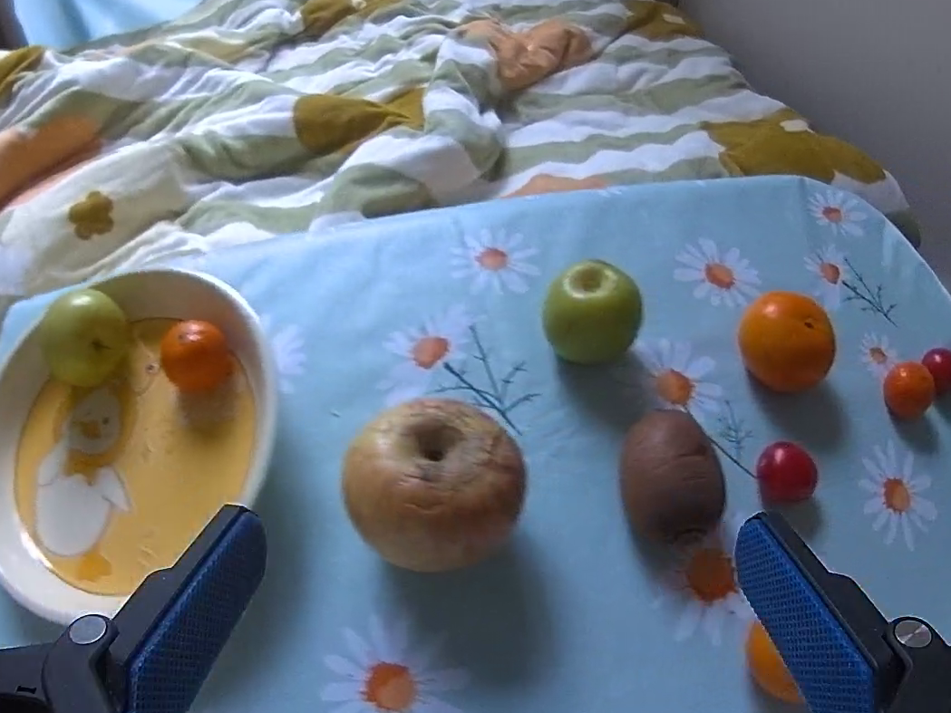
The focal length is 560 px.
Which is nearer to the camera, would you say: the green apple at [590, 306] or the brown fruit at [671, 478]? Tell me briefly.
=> Looks like the brown fruit.
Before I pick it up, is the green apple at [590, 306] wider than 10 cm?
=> No
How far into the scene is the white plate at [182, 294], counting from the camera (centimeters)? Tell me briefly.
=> Roughly 27.6 cm from the viewpoint.
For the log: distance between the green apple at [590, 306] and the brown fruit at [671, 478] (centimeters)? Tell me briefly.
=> approx 9.0 cm
